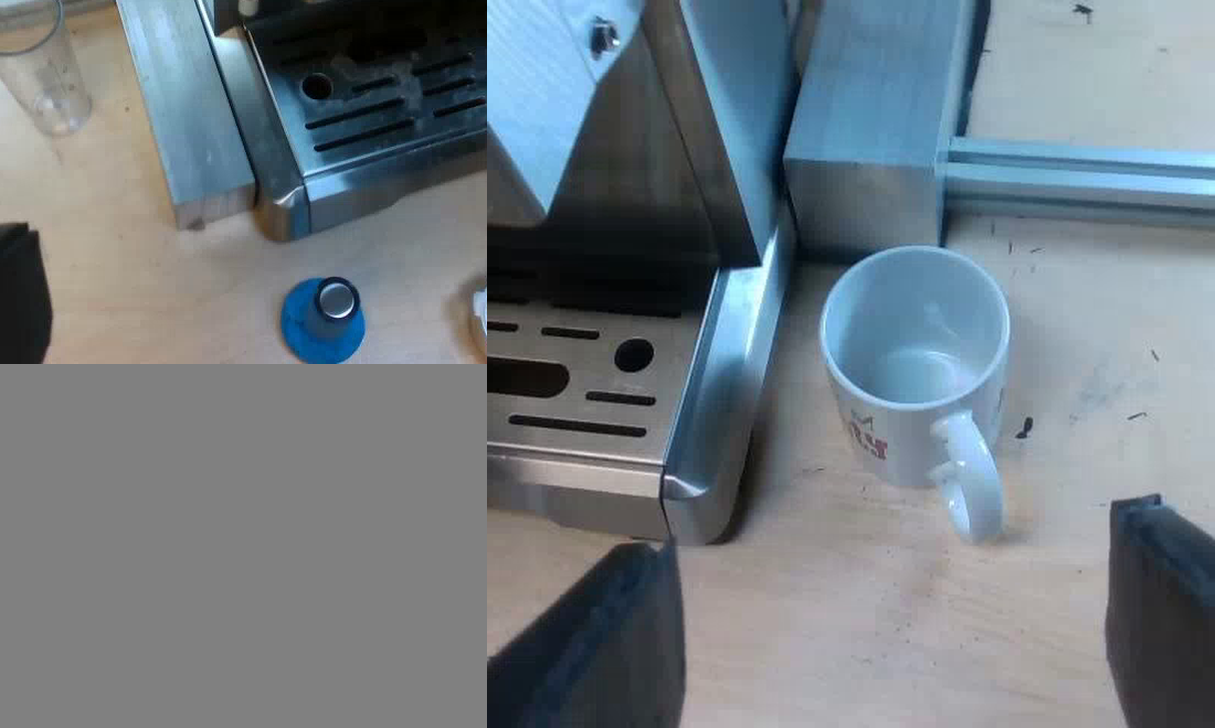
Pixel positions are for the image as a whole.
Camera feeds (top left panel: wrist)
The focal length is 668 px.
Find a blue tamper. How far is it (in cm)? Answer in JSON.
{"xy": [323, 320], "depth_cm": 35.3}
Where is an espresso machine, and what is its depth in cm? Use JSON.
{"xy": [412, 110], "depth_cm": 41.5}
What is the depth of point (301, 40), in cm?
43.5
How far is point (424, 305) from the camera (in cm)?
42.0
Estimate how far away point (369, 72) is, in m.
0.427
